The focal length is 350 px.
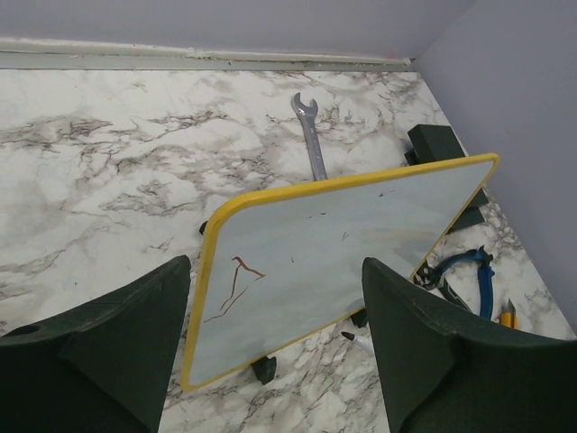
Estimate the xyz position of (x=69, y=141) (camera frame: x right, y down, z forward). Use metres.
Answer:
(-0.220, -0.079, 0.347)

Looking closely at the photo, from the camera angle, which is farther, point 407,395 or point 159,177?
point 159,177

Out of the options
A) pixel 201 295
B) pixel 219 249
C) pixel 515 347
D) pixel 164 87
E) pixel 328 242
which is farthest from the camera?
pixel 164 87

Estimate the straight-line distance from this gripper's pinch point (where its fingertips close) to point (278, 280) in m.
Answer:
0.105

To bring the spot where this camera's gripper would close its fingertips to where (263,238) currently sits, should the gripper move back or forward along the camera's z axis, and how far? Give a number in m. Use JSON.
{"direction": "forward", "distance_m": 0.055}

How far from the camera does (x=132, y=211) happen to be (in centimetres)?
35.1

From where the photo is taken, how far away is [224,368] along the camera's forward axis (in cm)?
30.5

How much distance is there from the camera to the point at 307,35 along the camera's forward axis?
573 millimetres

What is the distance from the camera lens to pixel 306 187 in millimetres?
195

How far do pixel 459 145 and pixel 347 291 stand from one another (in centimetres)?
42.9

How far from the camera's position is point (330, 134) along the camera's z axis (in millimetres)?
548

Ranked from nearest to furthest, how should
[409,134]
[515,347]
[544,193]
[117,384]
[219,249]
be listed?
[515,347]
[117,384]
[219,249]
[409,134]
[544,193]

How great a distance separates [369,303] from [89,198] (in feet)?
0.995

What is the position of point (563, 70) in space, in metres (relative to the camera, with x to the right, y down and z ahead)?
(0.481, -0.266, 0.619)

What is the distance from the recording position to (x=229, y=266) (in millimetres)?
205

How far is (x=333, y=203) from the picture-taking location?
22.0 cm

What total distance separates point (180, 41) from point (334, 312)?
400 mm

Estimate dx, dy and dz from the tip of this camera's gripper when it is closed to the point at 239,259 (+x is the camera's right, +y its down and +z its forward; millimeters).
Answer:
(-24, 3, 56)

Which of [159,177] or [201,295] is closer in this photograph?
[201,295]

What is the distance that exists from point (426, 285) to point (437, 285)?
23 mm

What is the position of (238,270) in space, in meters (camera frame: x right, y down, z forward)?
(-0.032, 0.030, 0.213)

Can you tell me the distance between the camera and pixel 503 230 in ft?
2.283

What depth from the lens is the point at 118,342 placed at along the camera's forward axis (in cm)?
8.8

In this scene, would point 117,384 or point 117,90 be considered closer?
point 117,384

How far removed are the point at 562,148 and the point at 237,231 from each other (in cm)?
71.6

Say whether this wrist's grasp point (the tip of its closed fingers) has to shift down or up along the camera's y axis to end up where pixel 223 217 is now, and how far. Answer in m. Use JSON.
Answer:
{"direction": "up", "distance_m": 0.020}

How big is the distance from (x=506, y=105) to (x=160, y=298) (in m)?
0.792
